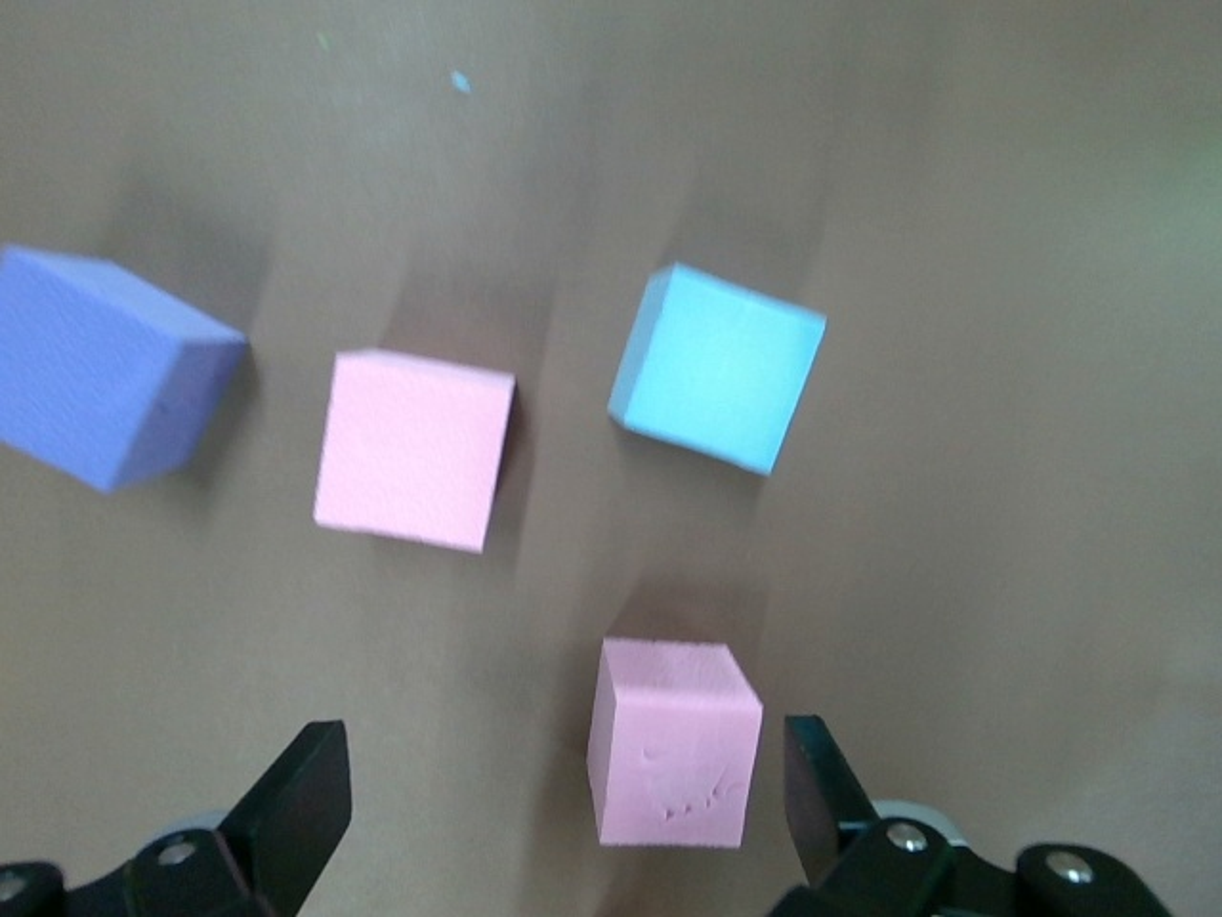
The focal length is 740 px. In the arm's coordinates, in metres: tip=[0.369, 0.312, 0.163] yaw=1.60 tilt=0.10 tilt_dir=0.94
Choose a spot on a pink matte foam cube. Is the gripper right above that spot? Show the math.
Pink matte foam cube: pixel (676, 707)
Spot straight below the gripper: (558, 529)
Offset right in the image ≈ 0.042 m
Offset up in the image ≈ -0.055 m
Image right, in the arm's axes = (cos(yaw), sin(yaw)) = (cos(1.60), sin(1.60)) = (-0.029, 1.000)
Image up, in the arm's axes = (-sin(yaw), cos(yaw)) = (-1.000, -0.029)
Move = offset right × image right + offset up × image up = 0.042 × (-0.029, 1.000) + (-0.055) × (-1.000, -0.029) = (0.054, 0.044) m
Target = tip + move = (0.369, 0.312) + (0.054, 0.044) = (0.423, 0.356) m
Length of the move = √(0.054² + 0.044²) = 0.070 m
Lined up (within 0.02 m)? 0.070 ≥ 0.02, so no
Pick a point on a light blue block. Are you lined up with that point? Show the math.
Light blue block: pixel (718, 354)
Spot straight below the gripper: (558, 529)
Offset right in the image ≈ 0.058 m
Offset up in the image ≈ 0.078 m
Image right, in the arm's axes = (cos(yaw), sin(yaw)) = (cos(1.60), sin(1.60)) = (-0.029, 1.000)
Image up, in the arm's axes = (-sin(yaw), cos(yaw)) = (-1.000, -0.029)
Move = offset right × image right + offset up × image up = 0.058 × (-0.029, 1.000) + 0.078 × (-1.000, -0.029) = (-0.080, 0.056) m
Target = tip + move = (0.369, 0.312) + (-0.080, 0.056) = (0.289, 0.368) m
Length of the move = √((-0.080)² + 0.056²) = 0.098 m
Lined up (within 0.02 m)? 0.098 ≥ 0.02, so no
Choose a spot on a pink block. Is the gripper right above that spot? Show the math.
Pink block: pixel (413, 440)
Spot straight below the gripper: (558, 529)
Offset right in the image ≈ -0.049 m
Offset up in the image ≈ 0.051 m
Image right, in the arm's axes = (cos(yaw), sin(yaw)) = (cos(1.60), sin(1.60)) = (-0.029, 1.000)
Image up, in the arm's axes = (-sin(yaw), cos(yaw)) = (-1.000, -0.029)
Move = offset right × image right + offset up × image up = -0.049 × (-0.029, 1.000) + 0.051 × (-1.000, -0.029) = (-0.050, -0.050) m
Target = tip + move = (0.369, 0.312) + (-0.050, -0.050) = (0.319, 0.262) m
Length of the move = √((-0.050)² + (-0.050)²) = 0.071 m
Lined up (within 0.02 m)? 0.071 ≥ 0.02, so no
